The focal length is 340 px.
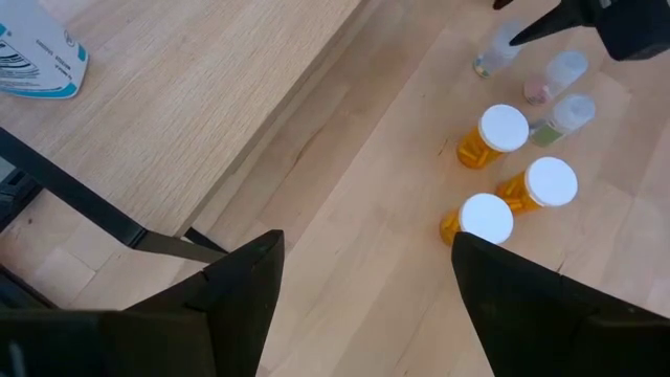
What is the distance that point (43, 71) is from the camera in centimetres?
17.6

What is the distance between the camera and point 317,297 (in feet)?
1.027

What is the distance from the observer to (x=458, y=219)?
31.1 centimetres

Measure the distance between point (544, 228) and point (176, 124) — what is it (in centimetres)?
35.1

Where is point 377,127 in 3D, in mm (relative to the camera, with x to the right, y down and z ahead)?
(42, -70, 363)

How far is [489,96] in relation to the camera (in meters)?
0.383

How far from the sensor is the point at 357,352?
0.303m

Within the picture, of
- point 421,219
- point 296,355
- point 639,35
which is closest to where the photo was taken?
point 639,35

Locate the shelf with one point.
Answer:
[199,94]

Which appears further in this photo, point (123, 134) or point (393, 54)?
point (393, 54)

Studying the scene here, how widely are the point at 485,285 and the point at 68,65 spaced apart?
0.233m

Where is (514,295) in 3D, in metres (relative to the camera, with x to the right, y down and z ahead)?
(0.039, 0.023, 0.074)

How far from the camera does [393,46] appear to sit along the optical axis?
39.2cm

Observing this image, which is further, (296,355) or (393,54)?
(393,54)

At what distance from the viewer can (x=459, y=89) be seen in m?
0.383

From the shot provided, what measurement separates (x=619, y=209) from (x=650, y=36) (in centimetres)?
19.9

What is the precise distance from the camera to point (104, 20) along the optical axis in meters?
0.210

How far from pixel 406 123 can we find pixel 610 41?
0.584 ft
